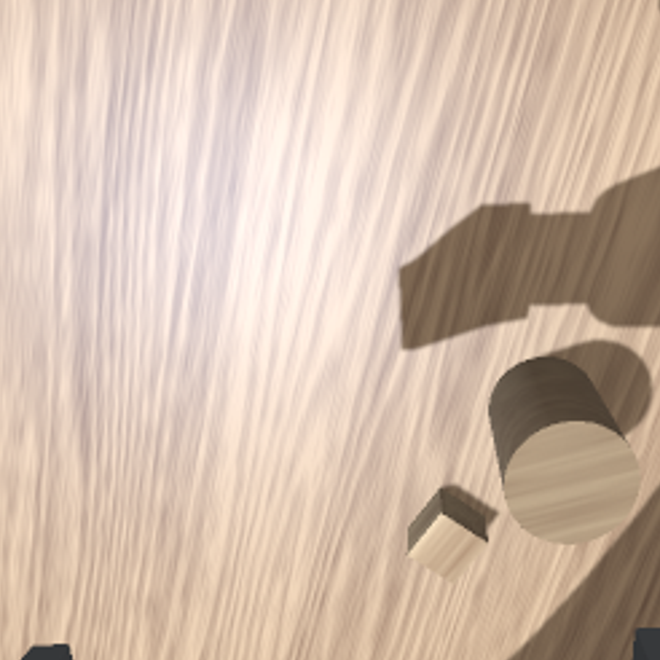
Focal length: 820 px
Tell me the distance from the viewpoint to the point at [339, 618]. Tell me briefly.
Approximately 28.7 centimetres.
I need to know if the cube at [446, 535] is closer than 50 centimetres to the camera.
yes
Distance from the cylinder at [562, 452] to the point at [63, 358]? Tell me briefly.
Somewhere around 16.2 centimetres.
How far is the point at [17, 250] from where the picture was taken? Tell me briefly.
Looks like 26.5 centimetres.
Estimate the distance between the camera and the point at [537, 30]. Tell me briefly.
Looks like 23.2 centimetres.
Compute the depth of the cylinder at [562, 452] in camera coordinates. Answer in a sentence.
The depth is 20.2 centimetres.
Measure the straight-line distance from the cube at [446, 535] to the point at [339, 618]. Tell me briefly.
roughly 6.2 centimetres
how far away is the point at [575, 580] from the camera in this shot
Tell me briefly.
Roughly 27.3 centimetres from the viewpoint.
